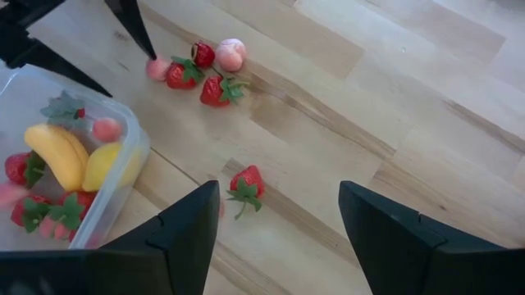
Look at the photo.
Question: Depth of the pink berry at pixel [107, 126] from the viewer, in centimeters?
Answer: 27.7

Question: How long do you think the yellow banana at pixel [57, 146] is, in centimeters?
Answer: 7.3

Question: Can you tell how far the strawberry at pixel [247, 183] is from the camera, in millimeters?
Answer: 240

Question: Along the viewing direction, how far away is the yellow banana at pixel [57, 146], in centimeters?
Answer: 26.3

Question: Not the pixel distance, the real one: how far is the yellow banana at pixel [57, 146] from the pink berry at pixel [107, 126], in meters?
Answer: 0.048

